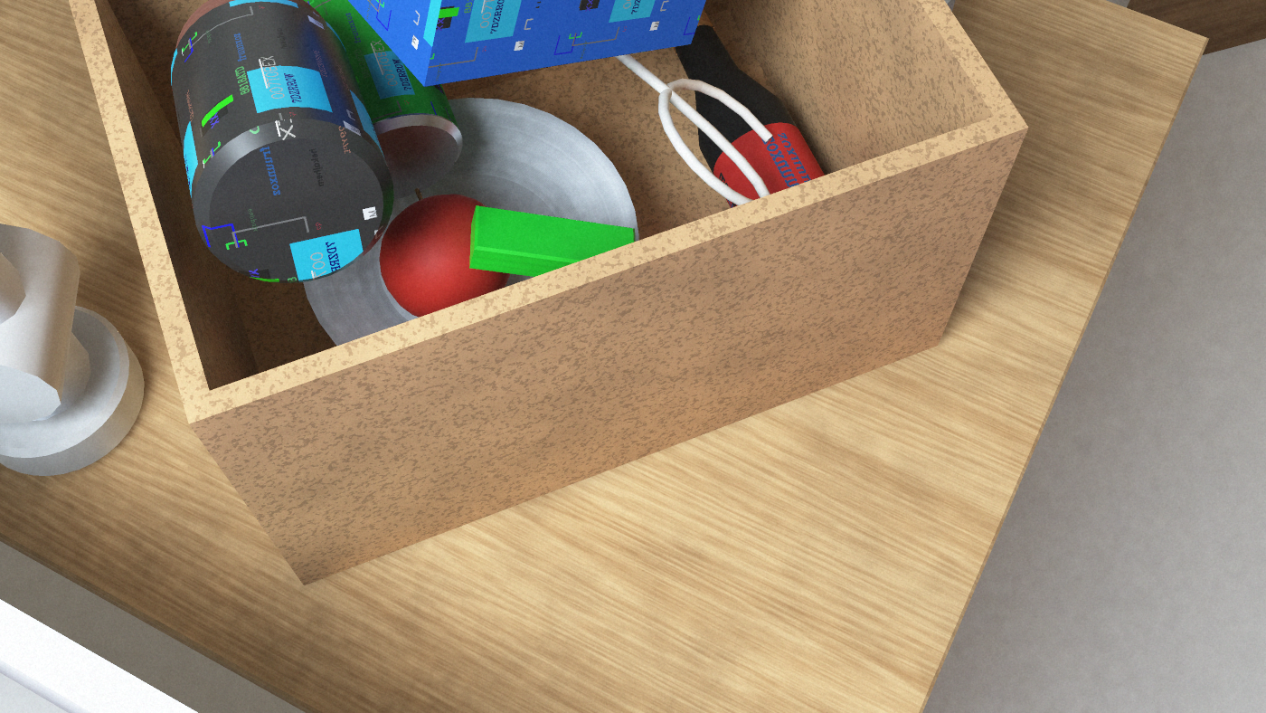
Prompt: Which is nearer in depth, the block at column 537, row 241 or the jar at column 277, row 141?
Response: That would be the jar.

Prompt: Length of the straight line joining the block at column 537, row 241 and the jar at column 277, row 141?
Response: About 6.3 inches apart.

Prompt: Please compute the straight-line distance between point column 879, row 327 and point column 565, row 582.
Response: Looks like 9.0 inches.

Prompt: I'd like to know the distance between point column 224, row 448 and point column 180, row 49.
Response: I get 8.0 inches.

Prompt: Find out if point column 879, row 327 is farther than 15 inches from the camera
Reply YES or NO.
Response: YES

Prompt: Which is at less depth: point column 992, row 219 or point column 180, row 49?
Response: That's point column 180, row 49.

